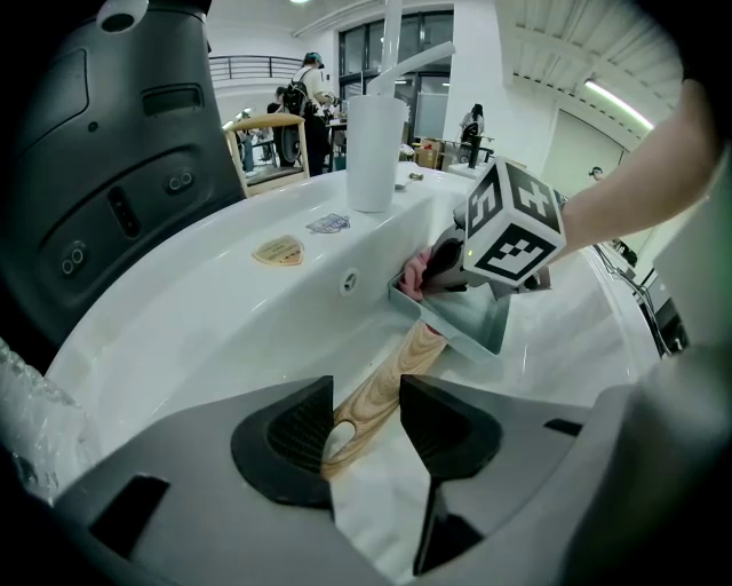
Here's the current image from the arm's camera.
Prompt: distance the white faucet at (375, 149) and the point at (479, 326)
Answer in a sentence.
Response: In the real scene, the white faucet at (375, 149) and the point at (479, 326) are separated by 10.5in, point to point.

Prompt: Depth estimate for the white faucet at (375, 149), please. Answer in a sentence.
Response: The depth of the white faucet at (375, 149) is 5.3in.

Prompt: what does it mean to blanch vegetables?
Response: boil them briefly, then cool in ice water

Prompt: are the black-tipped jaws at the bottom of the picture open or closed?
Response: they're open, with a gap between the two tips.

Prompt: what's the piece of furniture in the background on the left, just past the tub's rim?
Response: a wooden chair

Prompt: Depth to the point at (479, 326), please. Answer in a sentence.
Response: Relative to the camera, the point at (479, 326) sits at a depth of 9.2in.

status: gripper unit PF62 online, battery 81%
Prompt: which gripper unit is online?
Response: PF62

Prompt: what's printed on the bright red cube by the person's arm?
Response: the cube is white, with black marker patterns

